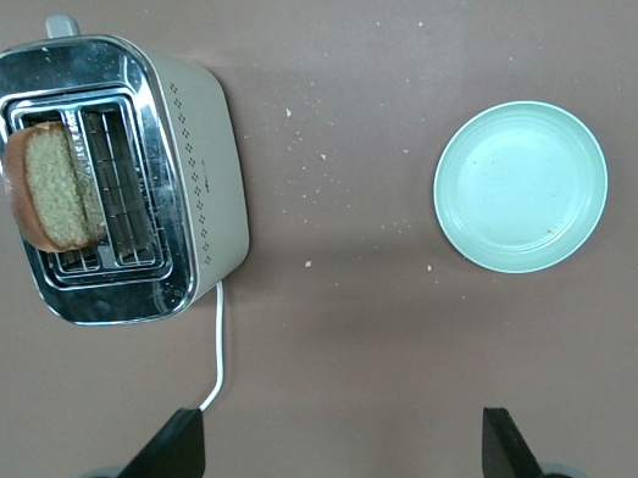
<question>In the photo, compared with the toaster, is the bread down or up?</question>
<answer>Down</answer>
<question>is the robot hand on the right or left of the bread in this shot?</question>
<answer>Right</answer>
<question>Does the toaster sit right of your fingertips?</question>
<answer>No</answer>
